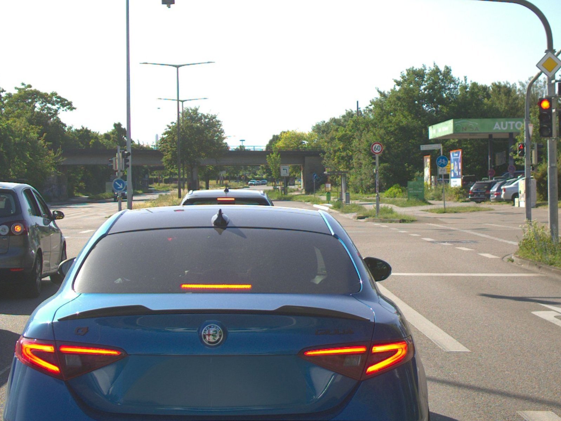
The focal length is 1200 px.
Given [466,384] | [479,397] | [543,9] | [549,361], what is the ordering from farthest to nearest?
[543,9] → [549,361] → [466,384] → [479,397]

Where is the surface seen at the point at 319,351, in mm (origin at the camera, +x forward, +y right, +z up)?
(4584, 149, -532)

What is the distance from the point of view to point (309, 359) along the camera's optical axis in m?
4.57

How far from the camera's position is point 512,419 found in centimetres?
819

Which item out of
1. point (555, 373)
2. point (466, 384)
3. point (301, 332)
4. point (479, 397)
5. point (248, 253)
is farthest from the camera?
point (555, 373)

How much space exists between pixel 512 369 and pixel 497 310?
510 centimetres

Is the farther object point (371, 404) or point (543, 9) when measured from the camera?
point (543, 9)

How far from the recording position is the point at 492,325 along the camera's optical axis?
1368cm

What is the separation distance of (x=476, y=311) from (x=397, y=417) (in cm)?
1096

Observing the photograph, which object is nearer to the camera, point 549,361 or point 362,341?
point 362,341

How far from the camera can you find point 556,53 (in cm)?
2481

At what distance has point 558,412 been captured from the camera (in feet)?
27.1

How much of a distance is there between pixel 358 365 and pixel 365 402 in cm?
15

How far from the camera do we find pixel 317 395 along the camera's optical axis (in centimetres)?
464

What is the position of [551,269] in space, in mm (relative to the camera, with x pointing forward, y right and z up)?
(22200, 4982, -1088)

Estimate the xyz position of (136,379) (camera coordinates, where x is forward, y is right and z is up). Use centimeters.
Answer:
(458, -55, -64)

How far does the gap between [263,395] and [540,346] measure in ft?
25.3

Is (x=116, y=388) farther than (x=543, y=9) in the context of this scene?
No

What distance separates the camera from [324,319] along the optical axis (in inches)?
188

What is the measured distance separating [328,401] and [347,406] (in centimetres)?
8

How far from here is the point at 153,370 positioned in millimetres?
4592

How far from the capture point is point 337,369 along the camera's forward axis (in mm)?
4551

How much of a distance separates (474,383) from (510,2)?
54.5 feet
